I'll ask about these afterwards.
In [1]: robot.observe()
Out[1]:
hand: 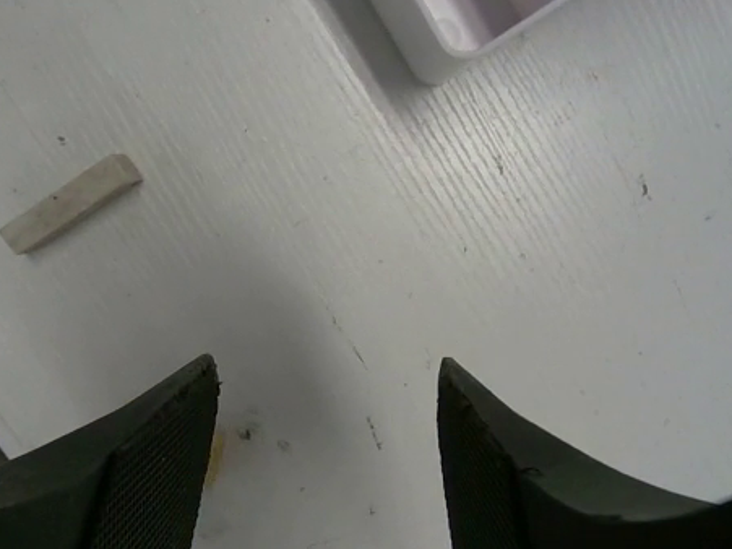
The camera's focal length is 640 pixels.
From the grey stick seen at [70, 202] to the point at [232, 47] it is 8.7 centimetres.
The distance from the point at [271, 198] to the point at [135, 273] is 6.5 centimetres.
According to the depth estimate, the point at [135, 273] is 26.3 centimetres from the camera.
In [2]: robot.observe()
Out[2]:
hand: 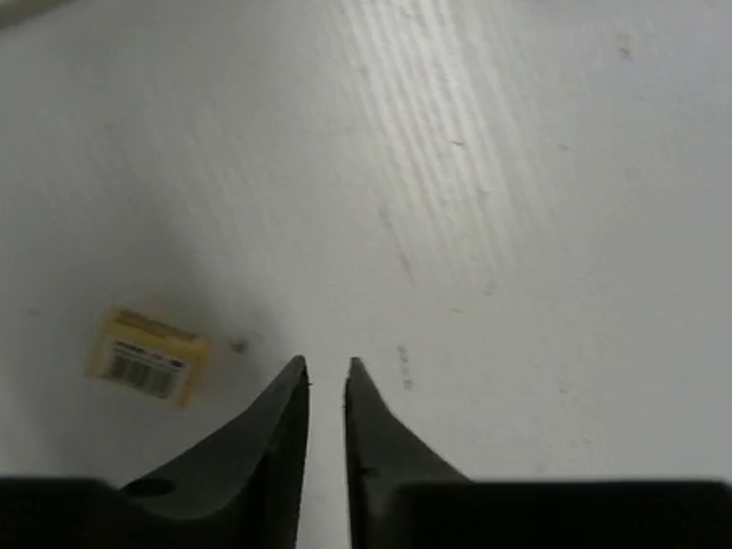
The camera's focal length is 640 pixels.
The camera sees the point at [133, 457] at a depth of 20.8 centimetres.
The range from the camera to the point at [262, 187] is 19.9 centimetres.
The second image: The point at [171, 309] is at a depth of 20.1 centimetres.
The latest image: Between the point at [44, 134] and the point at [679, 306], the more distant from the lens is the point at [679, 306].
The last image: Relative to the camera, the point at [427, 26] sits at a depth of 19.7 centimetres.
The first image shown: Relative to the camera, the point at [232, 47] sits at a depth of 25.3 centimetres.
